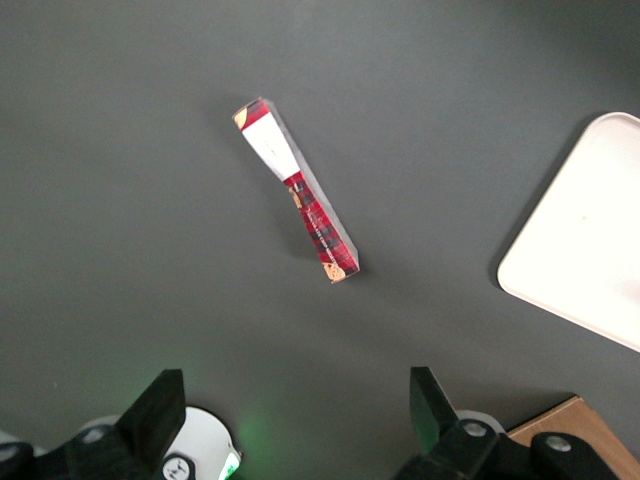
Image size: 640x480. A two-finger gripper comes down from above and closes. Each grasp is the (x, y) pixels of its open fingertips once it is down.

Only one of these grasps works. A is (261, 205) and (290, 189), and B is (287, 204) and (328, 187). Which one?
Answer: B

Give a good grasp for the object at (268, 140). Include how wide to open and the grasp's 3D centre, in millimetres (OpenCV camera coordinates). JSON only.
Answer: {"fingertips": [[288, 199], [320, 181]], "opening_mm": 46, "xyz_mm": [-23, -68, 482]}

